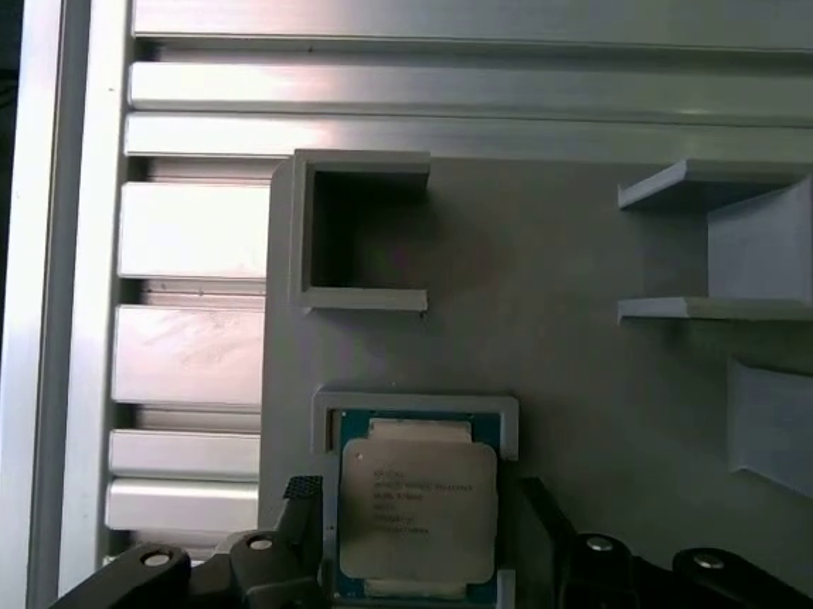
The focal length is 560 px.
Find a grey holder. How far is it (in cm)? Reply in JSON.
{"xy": [758, 208], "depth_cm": 14.8}
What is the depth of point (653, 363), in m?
0.169
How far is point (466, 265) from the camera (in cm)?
17.2
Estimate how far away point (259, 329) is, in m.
0.179
